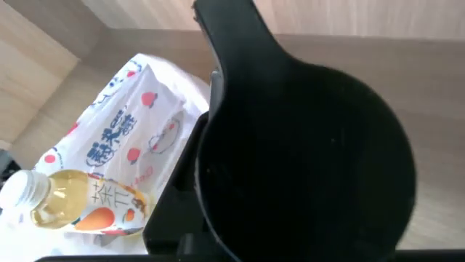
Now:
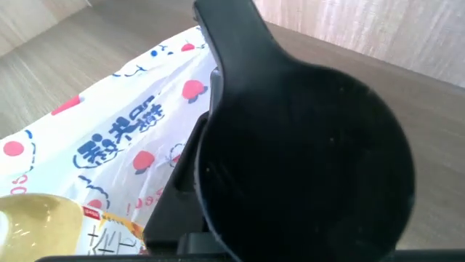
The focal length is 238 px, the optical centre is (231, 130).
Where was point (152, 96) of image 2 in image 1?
[121, 110]
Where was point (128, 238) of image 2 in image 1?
[123, 192]
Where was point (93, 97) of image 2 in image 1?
[84, 120]
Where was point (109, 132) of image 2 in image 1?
[101, 139]
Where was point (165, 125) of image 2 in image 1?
[140, 127]
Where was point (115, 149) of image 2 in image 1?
[111, 150]
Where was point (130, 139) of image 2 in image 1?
[118, 142]
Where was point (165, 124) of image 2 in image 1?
[139, 126]
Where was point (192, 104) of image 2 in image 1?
[152, 108]
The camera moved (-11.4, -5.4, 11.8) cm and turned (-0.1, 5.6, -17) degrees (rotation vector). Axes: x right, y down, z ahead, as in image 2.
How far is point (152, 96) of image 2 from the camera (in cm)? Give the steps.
In image 1: (121, 110)
Lens distortion: small
With the camera's turn undone = (121, 110) rotated by (0.1, -5.6, 17) degrees = (103, 72)
Shift in x = 103 - 152 = -49 px
Pixels from centre = 103 - 231 = -128 px
Depth = (focal length * move right - pixels from centre * move ahead) / shift = (238 * (-11.4) - (-128) * 11.8) / (-49) = (-2713.2 - (-1510.4)) / (-49) = -1202.8 / (-49) = 24.5 cm
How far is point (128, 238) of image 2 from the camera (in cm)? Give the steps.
In image 1: (123, 192)
Lens distortion: small
With the camera's turn undone = (123, 192) rotated by (0.1, -5.6, 17) degrees = (79, 155)
Shift in y = 155 - 238 = -83 px
Pixels from centre = 155 - 130 = 25 px
Depth = (focal length * move down - pixels from centre * move ahead) / shift = (238 * (-5.4) - 25 * 11.8) / (-83) = (-1285.2 - 295) / (-83) = -1580.2 / (-83) = 19.0 cm
